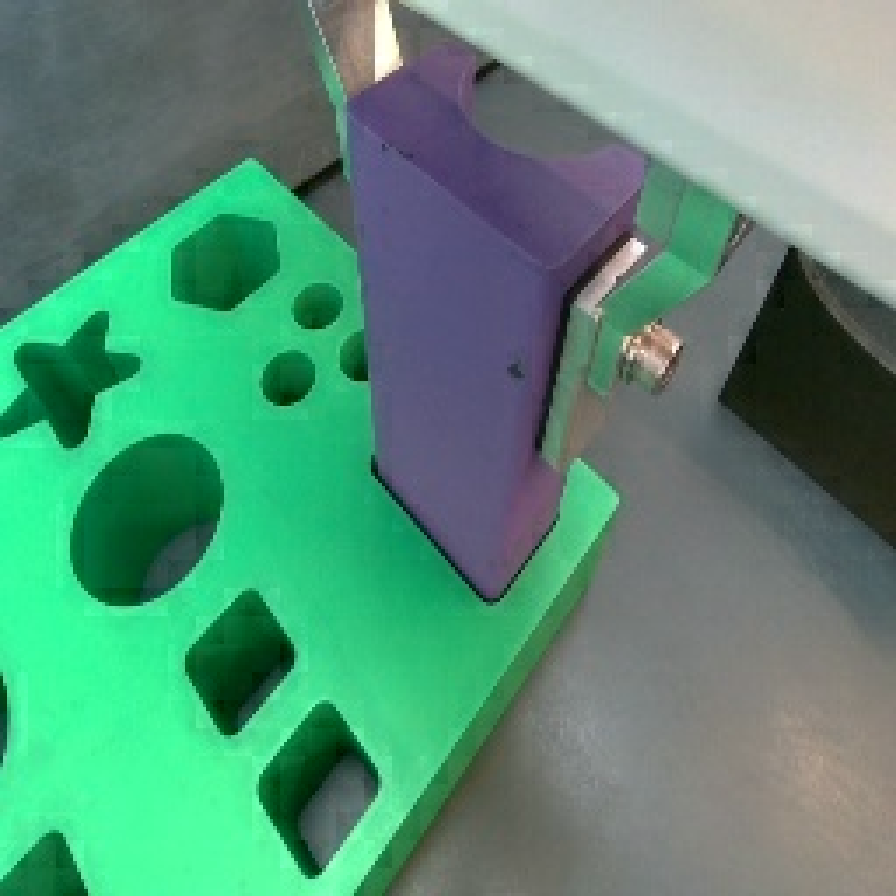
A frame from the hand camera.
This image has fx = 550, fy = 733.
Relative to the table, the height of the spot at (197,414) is 0.05 meters.
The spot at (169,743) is 0.05 meters above the table.
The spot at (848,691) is 0.00 meters above the table.
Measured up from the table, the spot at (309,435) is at 0.05 meters.
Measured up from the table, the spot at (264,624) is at 0.03 meters.
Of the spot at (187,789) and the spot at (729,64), the spot at (729,64) is higher.
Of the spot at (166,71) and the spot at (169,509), the spot at (169,509) is lower.
